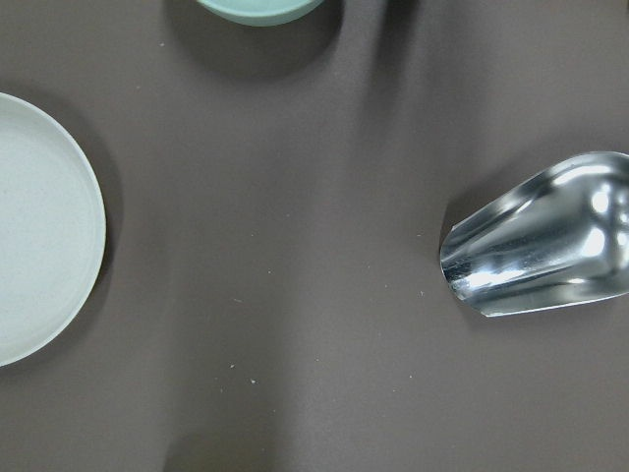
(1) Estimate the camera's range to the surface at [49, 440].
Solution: about 354 millimetres
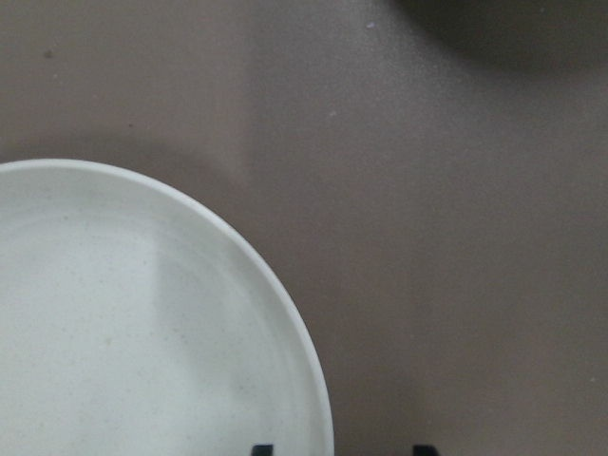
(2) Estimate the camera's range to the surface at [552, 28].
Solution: about 176 millimetres
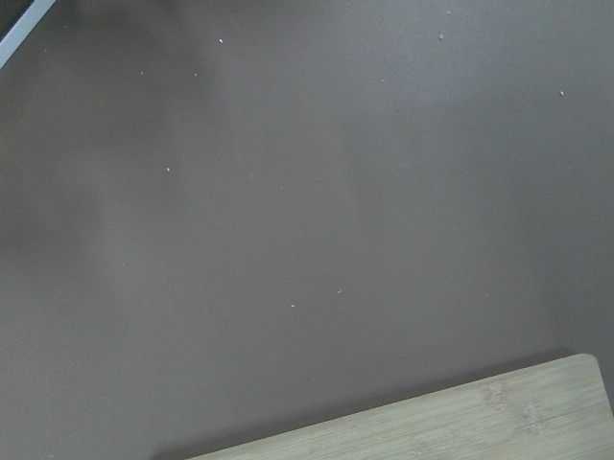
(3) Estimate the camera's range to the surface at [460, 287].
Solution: about 337 millimetres
